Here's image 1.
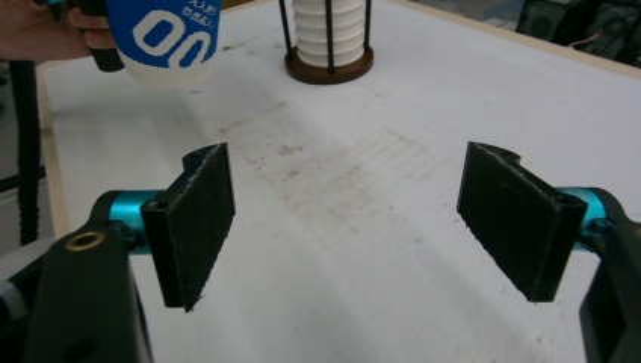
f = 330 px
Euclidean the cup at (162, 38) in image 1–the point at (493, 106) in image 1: 11 inches
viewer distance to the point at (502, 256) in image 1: 3 inches
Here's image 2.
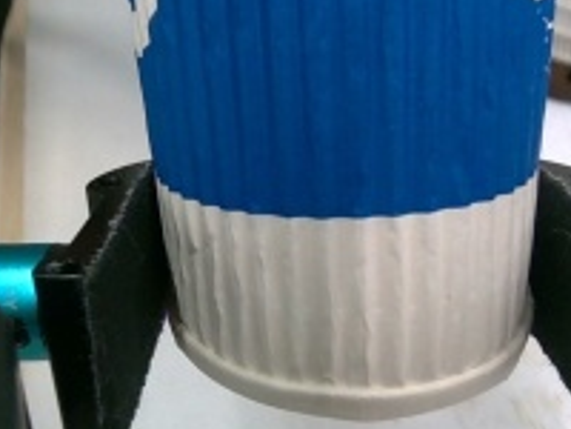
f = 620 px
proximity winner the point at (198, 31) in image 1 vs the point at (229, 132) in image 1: the point at (198, 31) in image 1
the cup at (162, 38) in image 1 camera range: 7 inches
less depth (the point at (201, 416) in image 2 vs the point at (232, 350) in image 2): the point at (232, 350) in image 2
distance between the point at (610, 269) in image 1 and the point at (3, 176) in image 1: 69 inches
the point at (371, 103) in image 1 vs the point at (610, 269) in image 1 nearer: the point at (610, 269) in image 1
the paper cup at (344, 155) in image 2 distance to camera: 3 inches
